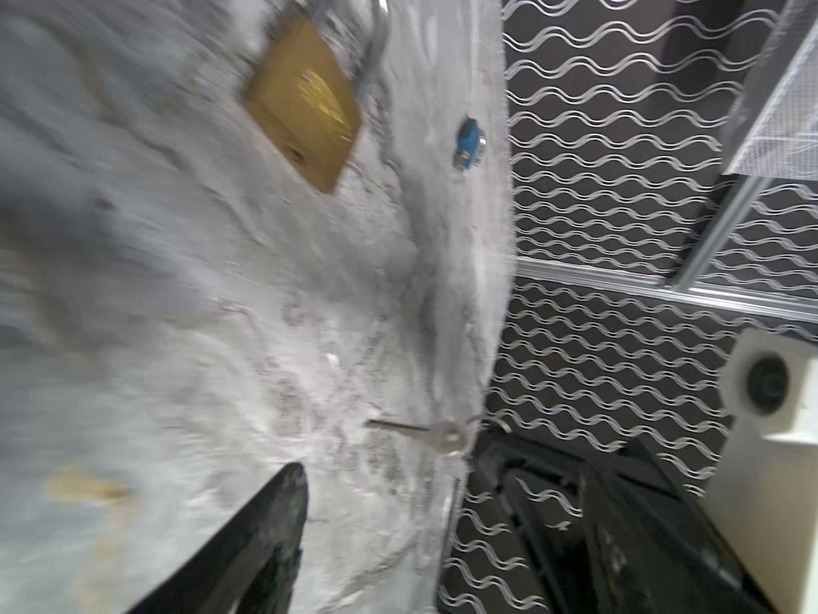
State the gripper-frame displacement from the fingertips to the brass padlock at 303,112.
6.0 cm left, 8.4 cm up and 10.5 cm forward

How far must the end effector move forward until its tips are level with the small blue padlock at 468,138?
33.0 cm

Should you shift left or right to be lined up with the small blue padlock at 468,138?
right

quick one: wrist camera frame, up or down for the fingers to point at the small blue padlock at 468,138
up

